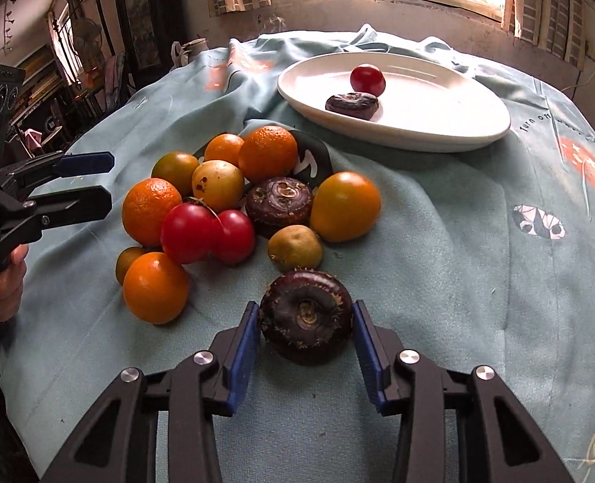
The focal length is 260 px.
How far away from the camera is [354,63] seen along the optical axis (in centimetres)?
29.9

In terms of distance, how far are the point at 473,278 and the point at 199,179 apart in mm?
178

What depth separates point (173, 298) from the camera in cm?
12.2

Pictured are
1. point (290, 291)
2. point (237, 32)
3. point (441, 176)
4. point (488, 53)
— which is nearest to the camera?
point (290, 291)

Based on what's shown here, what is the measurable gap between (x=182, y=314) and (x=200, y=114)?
20.3 centimetres

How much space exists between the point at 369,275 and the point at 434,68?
1.088ft

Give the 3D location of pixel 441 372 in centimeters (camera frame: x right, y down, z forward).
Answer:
(4.8, 4.4, 7.0)

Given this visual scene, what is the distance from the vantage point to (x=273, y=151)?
0.533 ft

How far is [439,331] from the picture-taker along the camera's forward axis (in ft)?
0.323

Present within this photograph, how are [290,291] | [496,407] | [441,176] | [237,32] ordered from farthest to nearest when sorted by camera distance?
1. [237,32]
2. [441,176]
3. [290,291]
4. [496,407]

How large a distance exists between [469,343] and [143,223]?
0.612 feet

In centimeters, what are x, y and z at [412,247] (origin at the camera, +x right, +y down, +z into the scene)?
(6.1, 0.3, 13.1)

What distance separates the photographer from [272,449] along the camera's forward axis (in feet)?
0.290

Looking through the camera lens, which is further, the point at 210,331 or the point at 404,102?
the point at 404,102

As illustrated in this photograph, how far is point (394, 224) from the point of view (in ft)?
0.477

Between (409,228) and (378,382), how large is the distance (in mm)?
94

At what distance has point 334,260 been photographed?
147mm

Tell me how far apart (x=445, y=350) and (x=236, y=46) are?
513mm

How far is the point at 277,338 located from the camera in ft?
0.354

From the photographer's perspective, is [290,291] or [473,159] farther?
[473,159]

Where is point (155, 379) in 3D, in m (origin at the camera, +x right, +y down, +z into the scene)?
(-0.049, 0.047, 0.070)

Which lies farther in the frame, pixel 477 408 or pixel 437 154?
pixel 437 154

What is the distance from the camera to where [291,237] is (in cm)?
13.1
